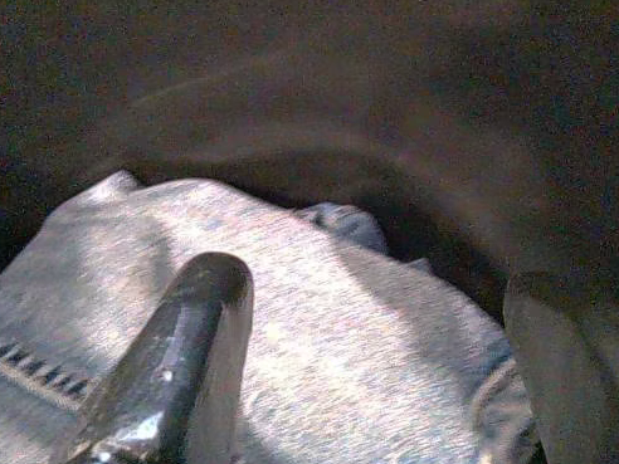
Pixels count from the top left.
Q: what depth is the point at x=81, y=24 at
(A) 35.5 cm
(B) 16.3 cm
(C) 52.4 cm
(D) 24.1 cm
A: B
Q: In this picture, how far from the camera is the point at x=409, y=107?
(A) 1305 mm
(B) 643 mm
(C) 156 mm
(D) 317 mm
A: C
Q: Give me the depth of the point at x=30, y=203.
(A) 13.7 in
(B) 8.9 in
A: B
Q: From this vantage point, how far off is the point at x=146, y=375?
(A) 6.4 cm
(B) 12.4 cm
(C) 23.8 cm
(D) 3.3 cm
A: A
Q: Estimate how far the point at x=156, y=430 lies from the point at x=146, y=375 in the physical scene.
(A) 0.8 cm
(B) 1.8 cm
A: A
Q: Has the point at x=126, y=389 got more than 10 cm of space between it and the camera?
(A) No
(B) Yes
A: A
